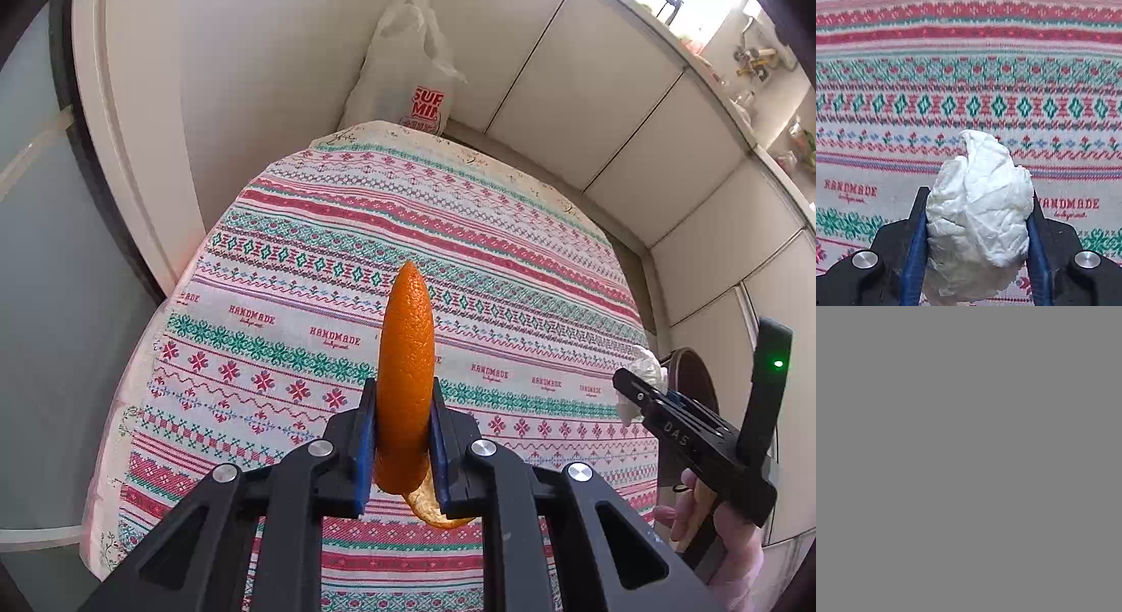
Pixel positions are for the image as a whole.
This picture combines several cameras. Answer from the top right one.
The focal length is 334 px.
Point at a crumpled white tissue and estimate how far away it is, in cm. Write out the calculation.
Position in the image: (976, 222)
Edge pixels: (928, 220), (1028, 232)
Apparent span = √((1028 - 928)² + (232 - 220)²) = 101 px
Actual span ≈ 3.0 cm
Depth = focal length × actual span / apparent span = 334 × 3.0 / 101 = 9.9 cm
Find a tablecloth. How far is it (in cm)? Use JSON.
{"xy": [967, 66], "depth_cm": 25.7}
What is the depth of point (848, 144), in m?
0.231
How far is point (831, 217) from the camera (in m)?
0.207
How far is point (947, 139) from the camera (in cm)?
22.7
